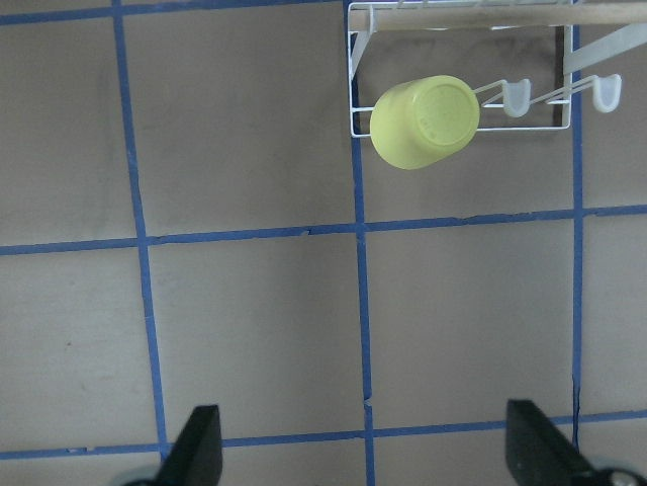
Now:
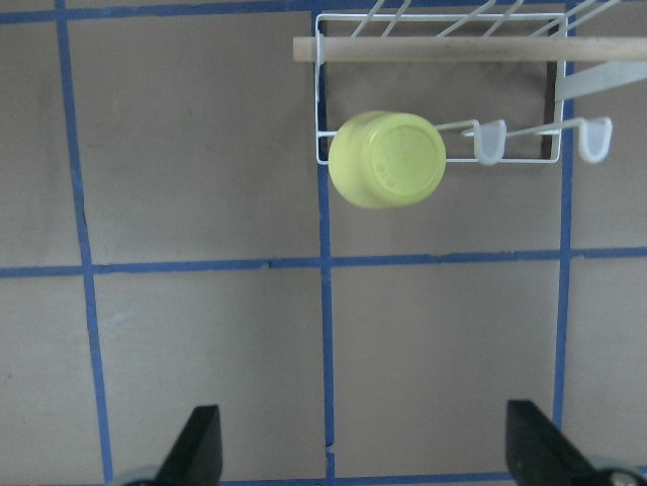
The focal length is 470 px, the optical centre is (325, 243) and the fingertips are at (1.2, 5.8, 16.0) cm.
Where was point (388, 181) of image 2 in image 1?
[430, 133]
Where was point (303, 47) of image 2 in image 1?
[358, 17]
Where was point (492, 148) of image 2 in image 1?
[519, 102]
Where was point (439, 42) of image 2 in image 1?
[473, 10]
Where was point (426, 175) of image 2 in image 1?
[463, 127]
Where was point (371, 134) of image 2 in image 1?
[414, 93]
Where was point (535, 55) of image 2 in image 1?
[553, 20]
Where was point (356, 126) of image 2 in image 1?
[396, 91]
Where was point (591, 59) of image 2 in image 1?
[602, 22]
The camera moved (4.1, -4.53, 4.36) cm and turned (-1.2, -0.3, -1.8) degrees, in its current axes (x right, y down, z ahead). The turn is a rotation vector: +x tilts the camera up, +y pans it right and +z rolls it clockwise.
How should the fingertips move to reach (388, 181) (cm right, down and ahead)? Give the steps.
In image 1: (430, 133)
Lens distortion: small
Without the rotation = (430, 133) rotated by (1.2, 0.3, 1.8) degrees = (437, 126)
Shift in y = 126 - 181 = -55 px
Pixels from centre = 126 - 243 = -117 px
Depth = (focal length * move down - pixels from centre * move ahead) / shift = (470 * (-4.53) - (-117) * 4.36) / (-55) = (-2129.1 - (-510.12)) / (-55) = -1618.98 / (-55) = 29.4 cm
Right of the camera = (x - centre x) * depth / focal length = (388 - 325) * 29.4 / 470 = 3.9 cm
Down from the camera = (y - centre y) * depth / focal length = (181 - 243) * 29.4 / 470 = -3.9 cm
Offset = (right, down, depth) - fingertips = (3.9, -3.9, 29.4) - (1.2, 5.8, 16.0) = (2.7, -9.7, 13.4) cm
If I closed now, would that point be between the fingertips? no
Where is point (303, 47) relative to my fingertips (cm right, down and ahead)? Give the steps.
In image 1: (358, 17)
Lens distortion: small
Without the rotation = (358, 17) rotated by (1.2, 0.3, 1.8) degrees = (368, 6)
Shift in x = 368 - 303 = 65 px
Pixels from centre = 368 - 325 = 43 px
Depth = (focal length * move right - pixels from centre * move ahead) / shift = (470 * 4.1 - 43 * 4.36) / 65 = (1927 - 187.48) / 65 = 1739.52 / 65 = 26.8 cm
Right of the camera = (x - centre x) * depth / focal length = (303 - 325) * 26.8 / 470 = -1.3 cm
Down from the camera = (y - centre y) * depth / focal length = (47 - 243) * 26.8 / 470 = -11.2 cm
Offset = (right, down, depth) - fingertips = (-1.3, -11.2, 26.8) - (1.2, 5.8, 16.0) = (-2.5, -17.0, 10.8) cm
If I closed now, would that point be between the fingertips? no
